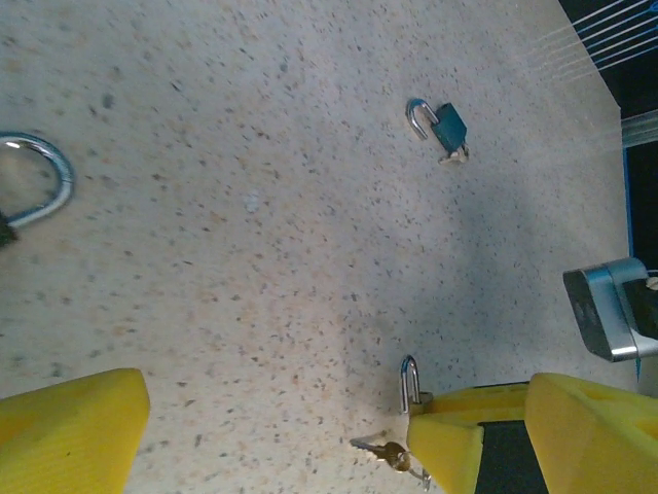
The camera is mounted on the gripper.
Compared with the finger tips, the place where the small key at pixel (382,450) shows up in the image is lower.
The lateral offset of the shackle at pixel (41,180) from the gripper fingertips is 0.09 meters to the left.
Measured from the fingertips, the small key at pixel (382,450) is 0.13 meters away.
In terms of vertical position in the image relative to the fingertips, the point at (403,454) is further down.
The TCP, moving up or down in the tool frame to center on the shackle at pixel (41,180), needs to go 0.04 meters up.
